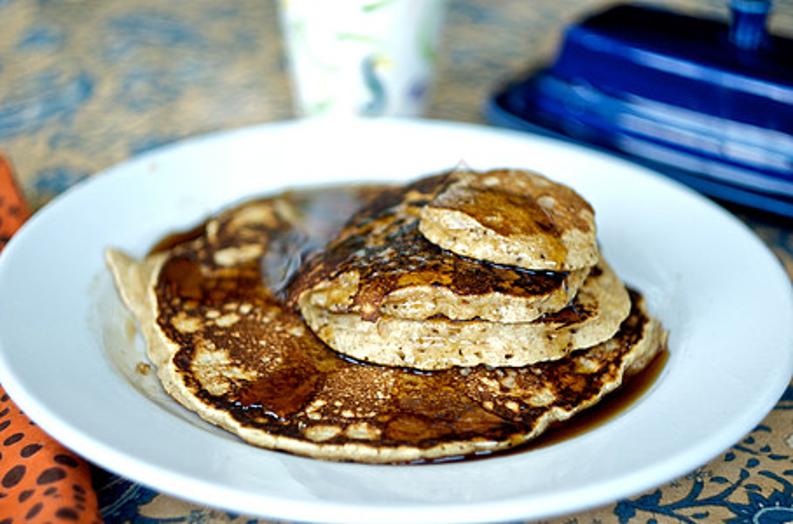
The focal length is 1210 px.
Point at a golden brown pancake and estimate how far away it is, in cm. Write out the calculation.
Location: (322, 385)
Edge pixels: (128, 306), (594, 400)
Size in pixels = √((594 − 128)² + (400 − 306)²) = 475 px
Physical size ≈ 15.7 cm
Distance from the camera = focal length × physical size / size in pixels = 1210 × 15.7 / 475 = 40.0 cm
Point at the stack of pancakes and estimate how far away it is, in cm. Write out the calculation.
Location: (390, 317)
Edge pixels: (138, 322), (657, 322)
Size in pixels = 657 − 138 = 519 px
Physical size ≈ 17.3 cm
Distance from the camera = focal length × physical size / size in pixels = 1210 × 17.3 / 519 = 40.3 cm
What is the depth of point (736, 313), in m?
0.414
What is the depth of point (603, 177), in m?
0.507
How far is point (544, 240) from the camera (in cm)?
40.2
